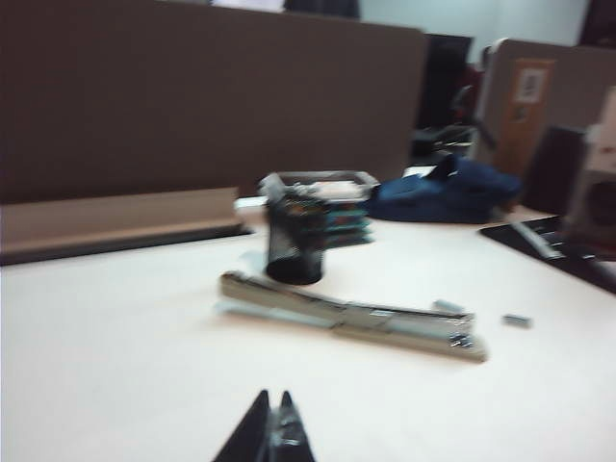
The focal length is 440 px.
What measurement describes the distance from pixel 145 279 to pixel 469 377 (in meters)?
0.399

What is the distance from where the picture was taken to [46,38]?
0.598 metres

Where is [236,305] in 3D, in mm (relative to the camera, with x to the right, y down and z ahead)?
(-94, 86, 514)

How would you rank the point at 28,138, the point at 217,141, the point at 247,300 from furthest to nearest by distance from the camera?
the point at 217,141
the point at 28,138
the point at 247,300

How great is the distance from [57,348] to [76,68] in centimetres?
41.2

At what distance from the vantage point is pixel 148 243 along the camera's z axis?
0.665m

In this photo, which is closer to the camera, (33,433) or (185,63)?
(33,433)

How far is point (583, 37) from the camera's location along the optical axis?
3.803 ft

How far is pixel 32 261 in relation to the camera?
591 millimetres

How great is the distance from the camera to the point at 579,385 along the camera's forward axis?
16.53 inches

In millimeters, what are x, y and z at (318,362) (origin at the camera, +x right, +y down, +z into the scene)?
(2, 127, 428)

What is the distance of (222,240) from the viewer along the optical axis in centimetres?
69.7

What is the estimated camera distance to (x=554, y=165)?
91.6cm

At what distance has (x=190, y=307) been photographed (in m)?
0.506

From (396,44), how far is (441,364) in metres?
0.658

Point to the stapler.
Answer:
(351, 314)

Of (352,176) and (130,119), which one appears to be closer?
(130,119)

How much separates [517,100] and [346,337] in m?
0.648
